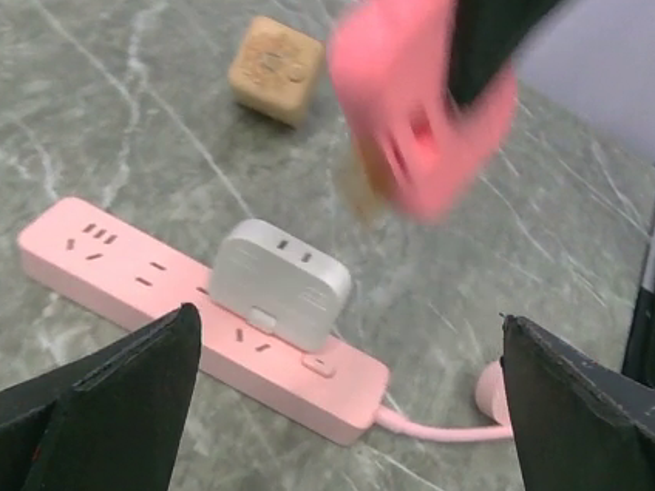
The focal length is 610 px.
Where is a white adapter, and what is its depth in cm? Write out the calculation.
Pixel: (277, 281)
Endpoints: (218, 253), (338, 313)
Size in pixels = sqrt((338 - 218)^2 + (313 - 253)^2) = 134 px
Actual size: about 6.4 cm
Distance = focal length * actual size / size in pixels = 610 * 6.4 / 134 = 29.1 cm
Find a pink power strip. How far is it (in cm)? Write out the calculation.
Pixel: (88, 257)
Endpoints: (30, 225), (376, 411)
Size in pixels = sqrt((376 - 30)^2 + (411 - 225)^2) = 393 px
Actual size: about 20.0 cm
Distance = focal length * actual size / size in pixels = 610 * 20.0 / 393 = 31.0 cm
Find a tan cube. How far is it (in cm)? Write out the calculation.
Pixel: (274, 73)
Endpoints: (258, 110), (295, 31)
Size in pixels = sqrt((295 - 258)^2 + (110 - 31)^2) = 87 px
Actual size: about 6.1 cm
Distance = focal length * actual size / size in pixels = 610 * 6.1 / 87 = 42.8 cm
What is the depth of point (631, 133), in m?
0.721
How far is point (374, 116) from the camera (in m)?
0.150
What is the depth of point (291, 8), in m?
0.615
